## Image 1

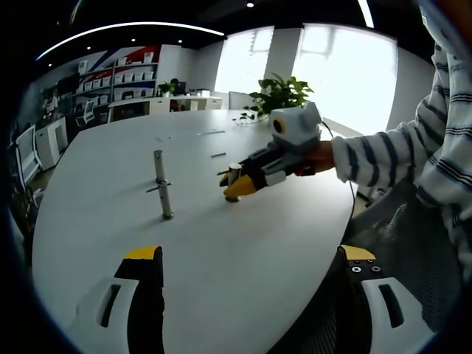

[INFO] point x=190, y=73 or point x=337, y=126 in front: point x=337, y=126
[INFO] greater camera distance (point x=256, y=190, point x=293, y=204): point x=293, y=204
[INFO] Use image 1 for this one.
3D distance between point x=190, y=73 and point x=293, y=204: 560.8cm
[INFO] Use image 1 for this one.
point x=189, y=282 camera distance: 14.1cm
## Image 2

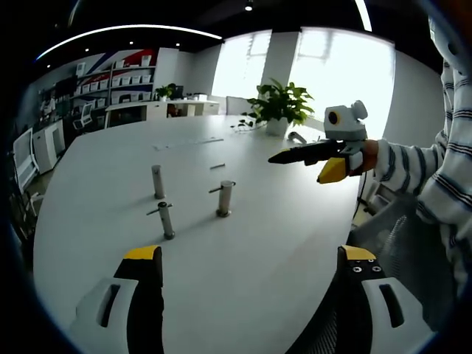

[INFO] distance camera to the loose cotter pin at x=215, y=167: 42.3cm
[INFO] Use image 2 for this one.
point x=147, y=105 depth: 201.1cm
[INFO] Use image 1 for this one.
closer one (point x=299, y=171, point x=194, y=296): point x=194, y=296
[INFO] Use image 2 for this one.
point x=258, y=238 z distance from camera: 24.2cm
